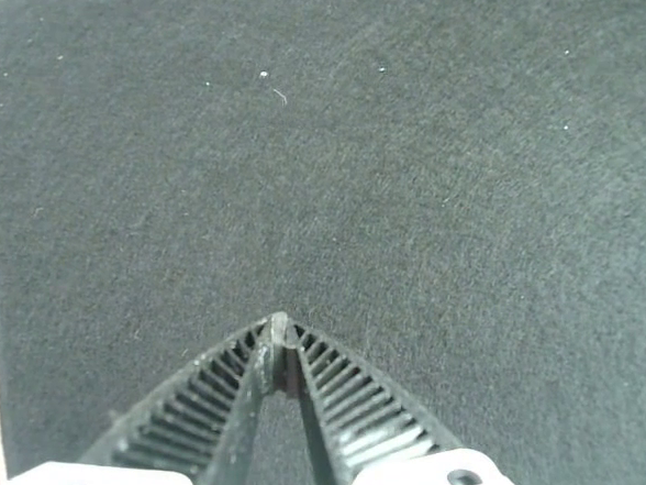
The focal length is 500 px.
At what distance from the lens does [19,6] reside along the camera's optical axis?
0.25m

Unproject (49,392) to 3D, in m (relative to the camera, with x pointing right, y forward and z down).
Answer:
(-0.088, 0.160, 0.048)

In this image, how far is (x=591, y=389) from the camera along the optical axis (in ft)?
0.46

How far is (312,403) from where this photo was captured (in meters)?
0.10

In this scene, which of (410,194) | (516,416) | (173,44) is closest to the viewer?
(516,416)

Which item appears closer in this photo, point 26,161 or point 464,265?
point 464,265

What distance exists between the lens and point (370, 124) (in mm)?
193

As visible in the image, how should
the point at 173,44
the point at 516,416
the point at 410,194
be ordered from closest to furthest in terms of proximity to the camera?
the point at 516,416 < the point at 410,194 < the point at 173,44

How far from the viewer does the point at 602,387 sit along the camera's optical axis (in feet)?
0.46

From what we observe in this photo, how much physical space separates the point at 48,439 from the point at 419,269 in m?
0.13

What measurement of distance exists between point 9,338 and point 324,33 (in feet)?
0.56

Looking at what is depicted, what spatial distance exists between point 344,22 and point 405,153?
0.246ft

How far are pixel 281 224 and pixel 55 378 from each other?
0.09 metres

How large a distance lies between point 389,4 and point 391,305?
0.14m

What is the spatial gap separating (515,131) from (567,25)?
0.06m

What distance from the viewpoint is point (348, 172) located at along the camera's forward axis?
184 millimetres

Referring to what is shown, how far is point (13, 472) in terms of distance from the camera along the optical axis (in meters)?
0.15

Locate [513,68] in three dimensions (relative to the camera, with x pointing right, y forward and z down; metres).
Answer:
(0.074, 0.196, -0.068)

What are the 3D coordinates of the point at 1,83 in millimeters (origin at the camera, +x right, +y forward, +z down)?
(-147, 228, -73)

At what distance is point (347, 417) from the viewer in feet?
0.30

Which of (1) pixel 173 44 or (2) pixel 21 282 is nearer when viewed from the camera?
(2) pixel 21 282

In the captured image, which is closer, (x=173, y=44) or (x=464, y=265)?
(x=464, y=265)

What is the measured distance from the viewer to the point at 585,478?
0.13 metres
